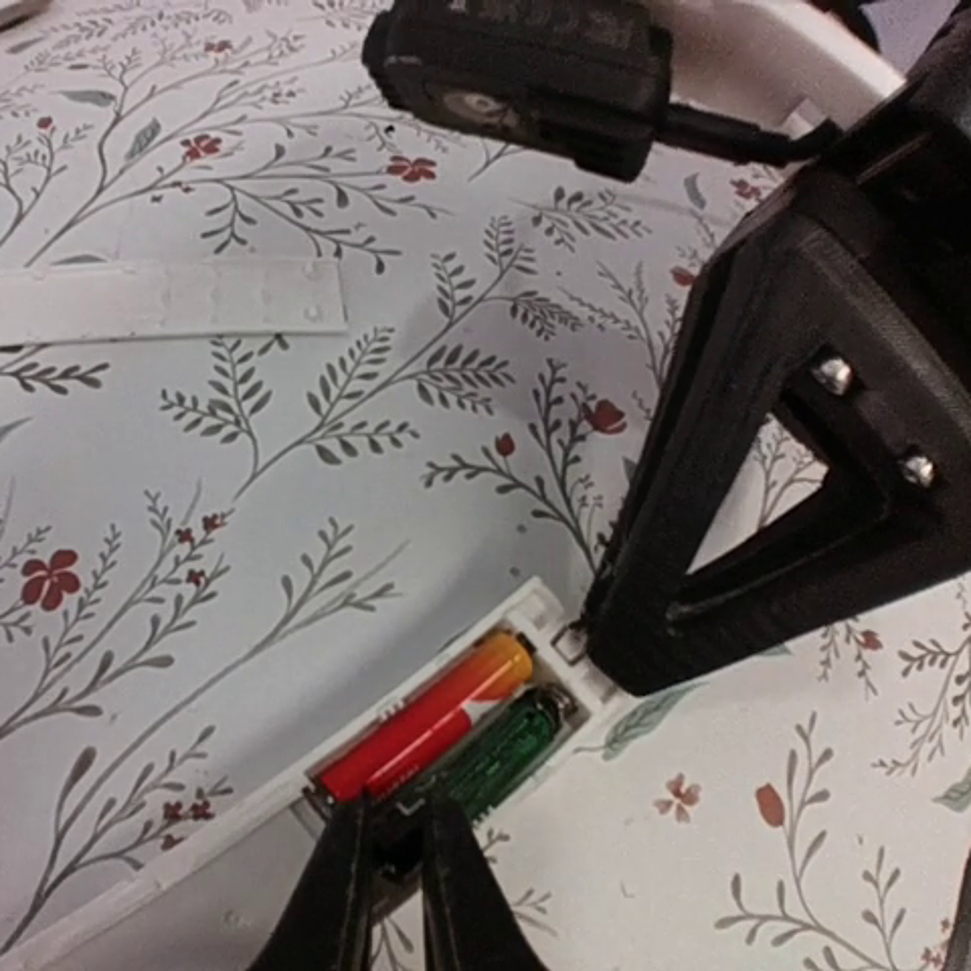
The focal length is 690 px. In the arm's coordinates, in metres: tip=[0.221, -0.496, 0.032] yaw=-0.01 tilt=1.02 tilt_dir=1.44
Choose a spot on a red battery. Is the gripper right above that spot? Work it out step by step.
Red battery: at (409, 743)
Spot straight below the gripper: (393, 827)
Gap right in the picture ~ 0.003 m
Gap up in the picture ~ 0.014 m
Picture right, in the arm's axes = (cos(yaw), sin(yaw)) = (cos(-0.01), sin(-0.01)) = (1.000, -0.010)
Picture up, in the arm's axes = (-sin(yaw), cos(yaw)) = (0.010, 1.000)
Move = gap right * picture right + gap up * picture up = 0.003 * (1.000, -0.010) + 0.014 * (0.010, 1.000) = (0.003, 0.014) m
Goal = tip + move = (0.221, -0.496) + (0.003, 0.014) = (0.224, -0.482) m
Distance to move = sqrt(0.003**2 + 0.014**2) = 0.014 m
Lined up (within 0.02 m)? 0.014 < 0.02, so yes
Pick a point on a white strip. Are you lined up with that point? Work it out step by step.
White strip: at (112, 302)
Spot straight below the gripper: (393, 827)
Gap right in the picture ~ -0.073 m
Gap up in the picture ~ 0.126 m
Picture right, in the arm's axes = (cos(yaw), sin(yaw)) = (cos(-0.01), sin(-0.01)) = (1.000, -0.010)
Picture up, in the arm's axes = (-sin(yaw), cos(yaw)) = (0.010, 1.000)
Move = gap right * picture right + gap up * picture up = -0.073 * (1.000, -0.010) + 0.126 * (0.010, 1.000) = (-0.072, 0.127) m
Goal = tip + move = (0.221, -0.496) + (-0.072, 0.127) = (0.149, -0.369) m
Distance to move = sqrt((-0.072)**2 + 0.127**2) = 0.146 m
Lined up (within 0.02 m)? 0.146 >= 0.02, so no
